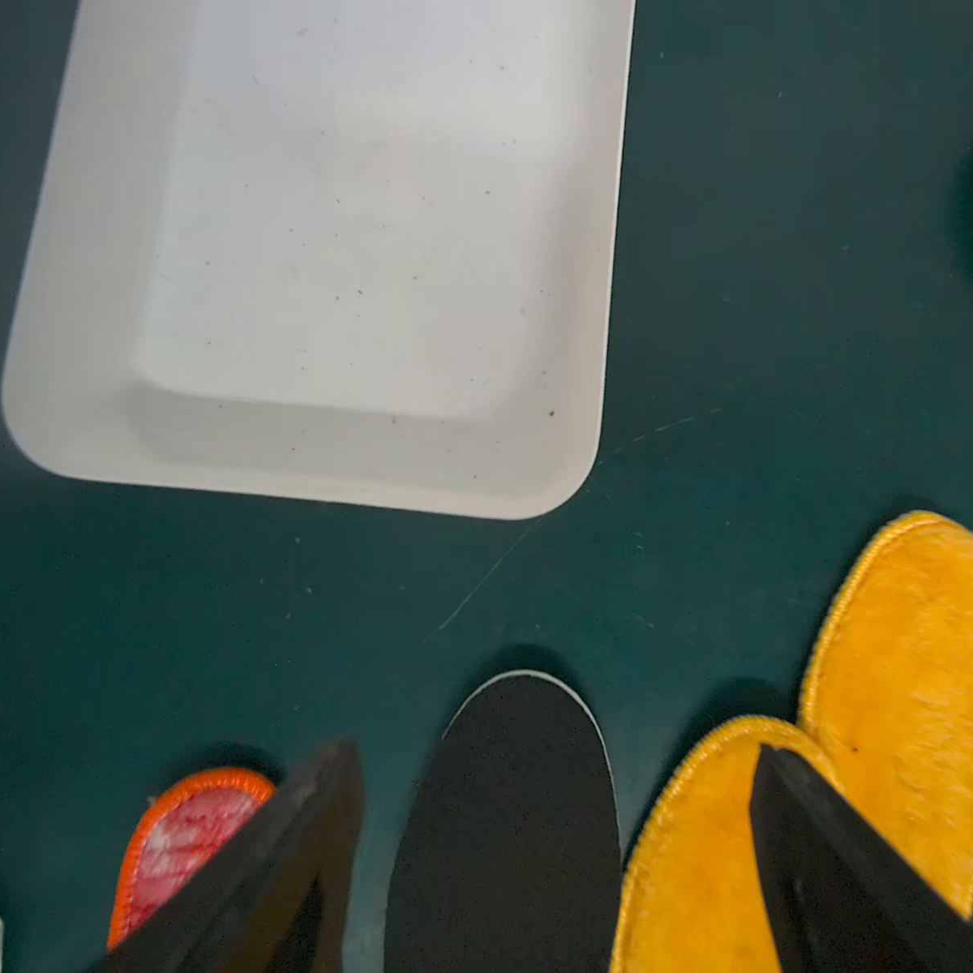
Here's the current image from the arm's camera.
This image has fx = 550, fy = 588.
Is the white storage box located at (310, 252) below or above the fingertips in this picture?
above

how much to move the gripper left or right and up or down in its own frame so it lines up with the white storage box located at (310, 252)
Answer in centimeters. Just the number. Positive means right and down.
[-10.1, -6.3]

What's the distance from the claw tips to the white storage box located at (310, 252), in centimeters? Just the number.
20.9

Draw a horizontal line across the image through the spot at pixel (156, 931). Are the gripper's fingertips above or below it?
above

